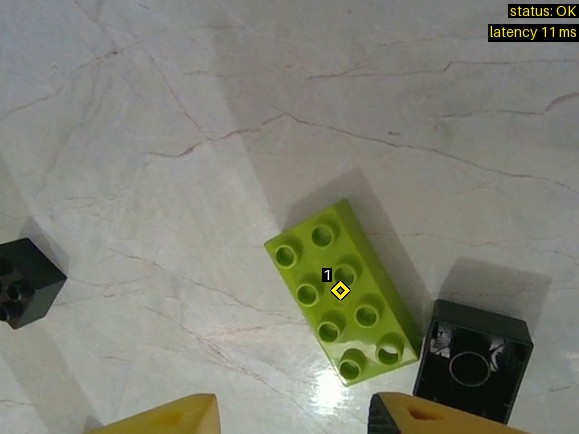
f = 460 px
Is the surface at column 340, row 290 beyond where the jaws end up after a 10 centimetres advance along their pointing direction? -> no
